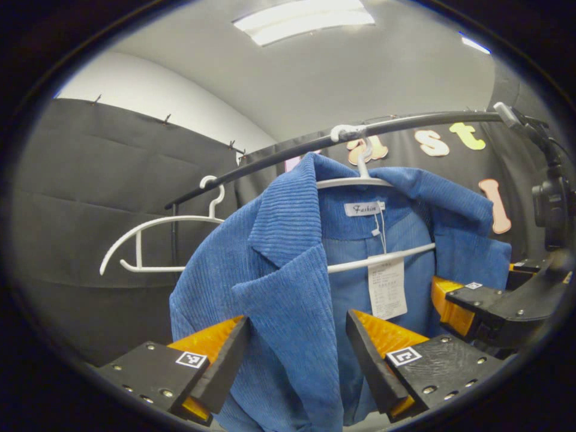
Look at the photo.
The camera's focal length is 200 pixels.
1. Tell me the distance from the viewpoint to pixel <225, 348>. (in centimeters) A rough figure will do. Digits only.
8
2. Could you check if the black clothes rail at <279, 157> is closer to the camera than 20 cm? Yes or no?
No
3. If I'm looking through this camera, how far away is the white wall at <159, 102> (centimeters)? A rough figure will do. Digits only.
117
